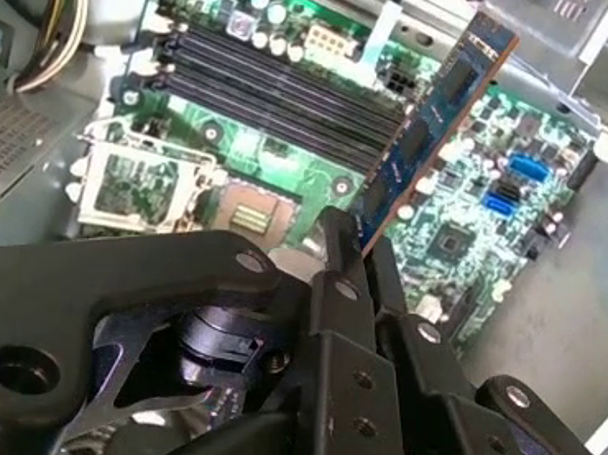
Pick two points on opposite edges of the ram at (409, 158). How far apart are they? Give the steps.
Real size ≈ 5.6 cm
Endpoints: (361, 231), (499, 24)
Size in the image = √((499 − 361)² + (231 − 24)²) = 249 px
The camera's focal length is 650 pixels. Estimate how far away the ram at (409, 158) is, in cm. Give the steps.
Distance = focal length × real size / size in the image = 650 × 5.6 / 249 = 14.6 cm
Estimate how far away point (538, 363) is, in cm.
34.3
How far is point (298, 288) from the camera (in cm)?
12.6
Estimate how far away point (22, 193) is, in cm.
25.5
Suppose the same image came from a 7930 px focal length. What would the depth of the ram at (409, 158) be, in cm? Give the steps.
Distance = focal length × real size / size in the image = 7930 × 5.6 / 249 = 178.3 cm
